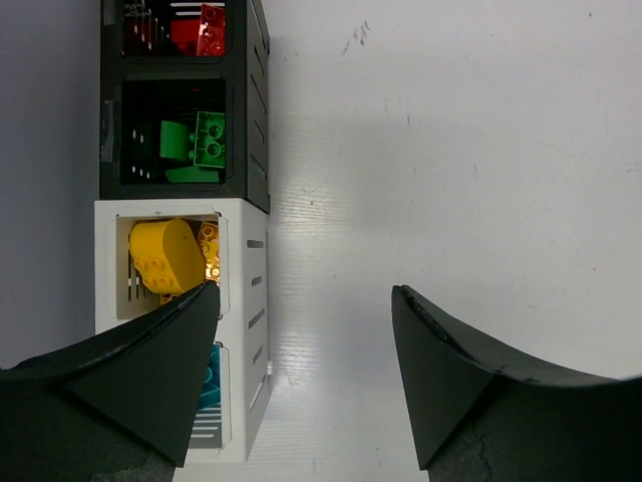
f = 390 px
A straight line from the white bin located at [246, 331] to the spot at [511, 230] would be 29.2 centimeters long.
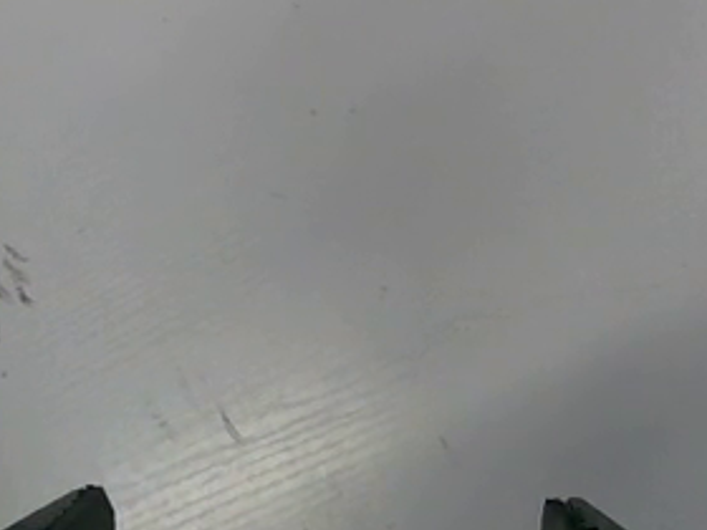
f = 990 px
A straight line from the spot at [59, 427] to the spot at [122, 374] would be 3.3 centimeters long.
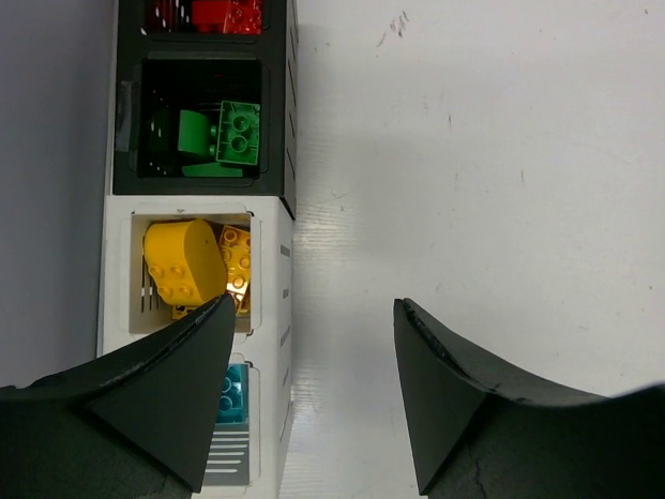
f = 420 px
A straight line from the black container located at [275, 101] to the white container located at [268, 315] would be 13.3 centimeters long.
